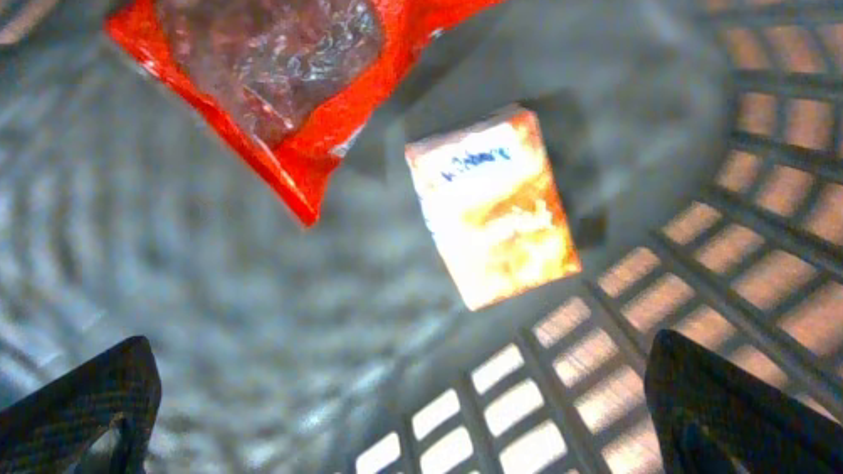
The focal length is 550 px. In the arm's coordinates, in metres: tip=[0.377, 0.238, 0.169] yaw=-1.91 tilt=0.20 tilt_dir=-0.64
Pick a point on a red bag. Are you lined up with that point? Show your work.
Red bag: at (282, 27)
Spot straight below the gripper: (384, 161)
Error right in the picture ≈ -0.034 m
Error up in the picture ≈ 0.056 m
Picture right, in the arm's axes = (cos(yaw), sin(yaw)) = (cos(-1.91), sin(-1.91)) = (-0.333, -0.943)
Picture up, in the arm's axes = (-sin(yaw), cos(yaw)) = (0.943, -0.333)
Move = error right · picture right + error up · picture up = -0.034 · (-0.333, -0.943) + 0.056 · (0.943, -0.333) = (0.064, 0.013) m
New position = tip + move = (0.377, 0.238) + (0.064, 0.013) = (0.441, 0.251) m
Distance to move = √(0.064² + 0.013²) = 0.065 m
Lined up (within 0.02 m)? 0.065 ≥ 0.02, so no
